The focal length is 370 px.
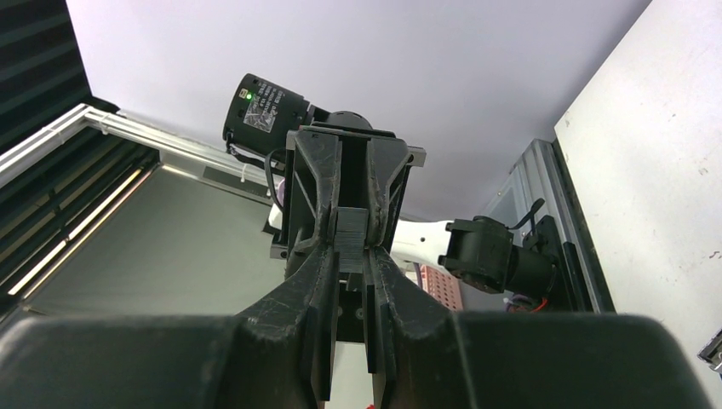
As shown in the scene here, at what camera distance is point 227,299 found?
3.34m

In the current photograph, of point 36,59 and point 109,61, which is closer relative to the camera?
point 109,61

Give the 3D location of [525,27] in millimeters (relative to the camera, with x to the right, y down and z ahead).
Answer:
(257, -270, 563)

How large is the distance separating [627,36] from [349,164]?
0.54 metres

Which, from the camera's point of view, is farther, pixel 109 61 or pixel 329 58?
pixel 109 61

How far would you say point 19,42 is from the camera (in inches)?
90.32

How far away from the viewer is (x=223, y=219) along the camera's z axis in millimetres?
3773

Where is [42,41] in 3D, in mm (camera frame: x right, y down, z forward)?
(-2101, -1082, 2434)

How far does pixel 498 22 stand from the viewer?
0.56m

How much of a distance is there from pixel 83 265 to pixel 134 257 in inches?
16.10

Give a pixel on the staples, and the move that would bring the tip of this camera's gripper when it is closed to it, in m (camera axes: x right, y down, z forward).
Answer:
(349, 240), offset (0.000, -0.004, -0.010)

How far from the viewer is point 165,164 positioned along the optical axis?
13.076 ft

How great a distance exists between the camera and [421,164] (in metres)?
0.22

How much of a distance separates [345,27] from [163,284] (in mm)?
3322

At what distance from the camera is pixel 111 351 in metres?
0.03

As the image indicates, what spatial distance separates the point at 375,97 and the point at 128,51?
50.0cm

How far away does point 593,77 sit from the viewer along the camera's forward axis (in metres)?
0.57

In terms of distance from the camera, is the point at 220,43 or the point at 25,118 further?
the point at 25,118
